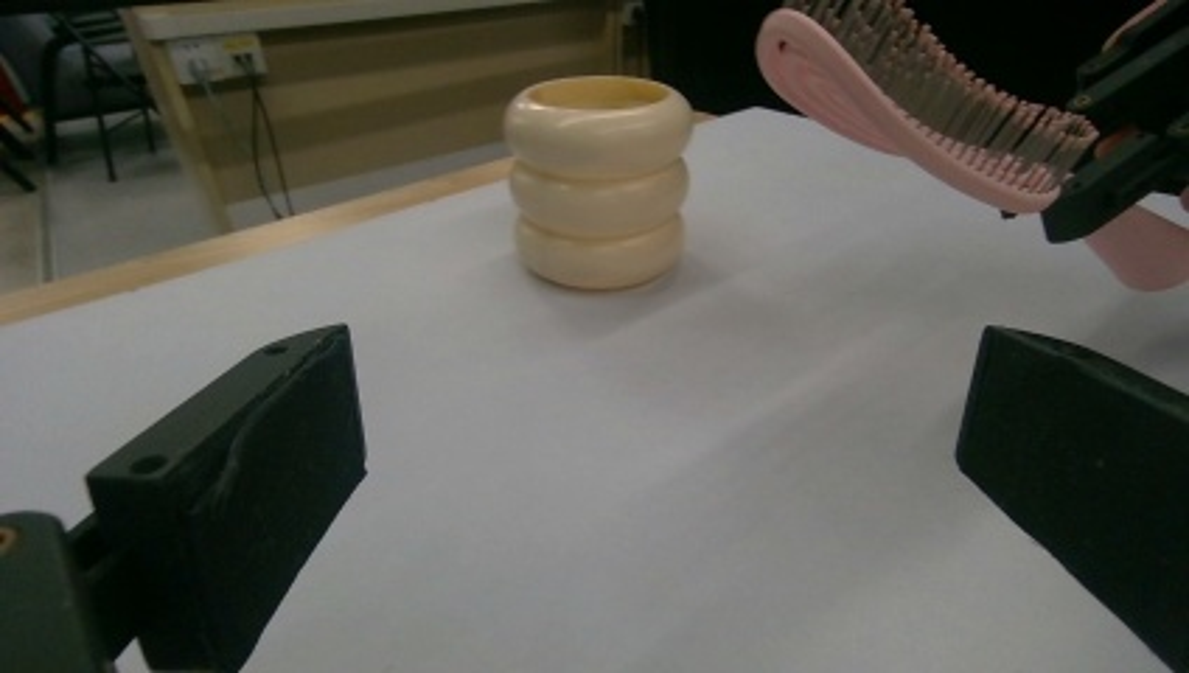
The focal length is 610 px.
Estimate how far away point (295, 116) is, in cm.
142.5
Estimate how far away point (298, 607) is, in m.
0.194
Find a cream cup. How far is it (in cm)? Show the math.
Position in the image: (598, 183)
Opposite edges: (511, 183), (688, 183)
Apparent span = 688 − 511 = 177 px
Actual span ≈ 9.7 cm
Depth = focal length × actual span ÷ apparent span = 610 × 9.7 ÷ 177 = 33.4 cm
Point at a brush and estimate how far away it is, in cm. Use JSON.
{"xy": [929, 105], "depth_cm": 19.3}
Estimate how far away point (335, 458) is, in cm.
8.4
